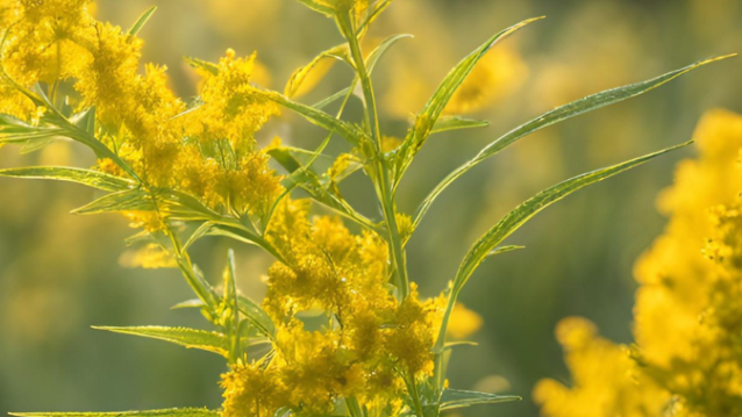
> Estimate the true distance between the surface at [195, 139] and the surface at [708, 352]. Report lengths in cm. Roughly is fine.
17 cm
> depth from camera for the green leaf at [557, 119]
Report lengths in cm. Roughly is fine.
32 cm
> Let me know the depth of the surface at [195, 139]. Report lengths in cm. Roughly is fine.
33 cm
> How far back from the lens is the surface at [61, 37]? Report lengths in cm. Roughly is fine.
32 cm
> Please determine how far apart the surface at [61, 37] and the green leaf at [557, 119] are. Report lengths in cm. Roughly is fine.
12 cm
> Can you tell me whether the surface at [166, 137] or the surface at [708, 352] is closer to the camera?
the surface at [166, 137]
